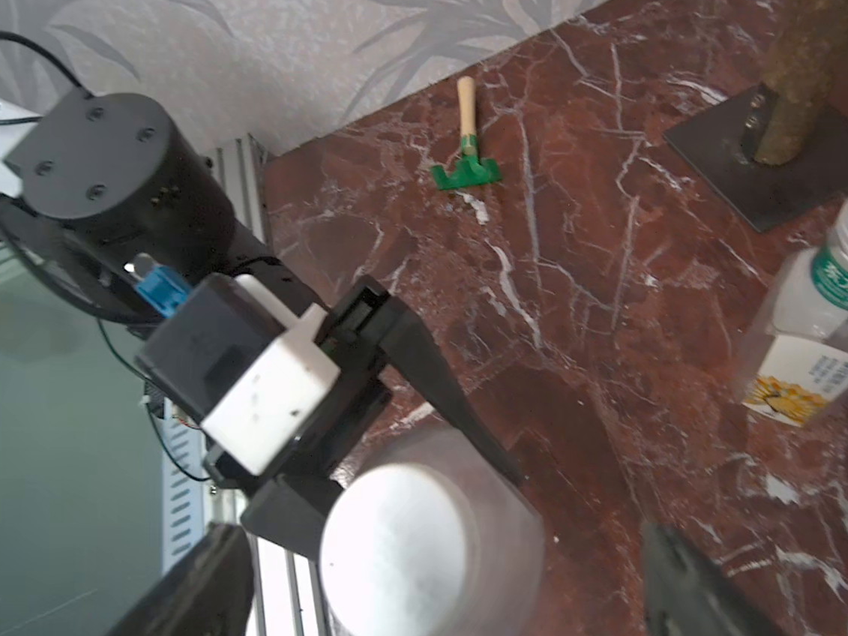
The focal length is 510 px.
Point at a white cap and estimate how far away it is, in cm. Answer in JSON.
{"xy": [400, 538], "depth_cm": 12.5}
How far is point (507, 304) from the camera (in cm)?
48.4
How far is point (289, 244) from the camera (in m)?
0.600
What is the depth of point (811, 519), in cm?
34.0
